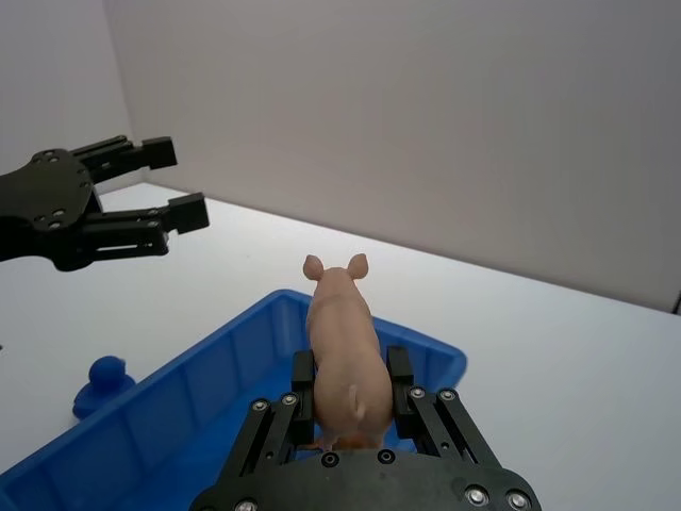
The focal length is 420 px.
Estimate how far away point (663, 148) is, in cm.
41.0
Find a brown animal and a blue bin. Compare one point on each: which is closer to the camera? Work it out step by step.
Brown animal: at (353, 389), depth ≈ 14.2 cm
Blue bin: at (145, 452), depth ≈ 28.3 cm
Depths: 14.2 < 28.3
Closer: brown animal
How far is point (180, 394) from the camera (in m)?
0.30
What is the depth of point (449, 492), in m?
0.10
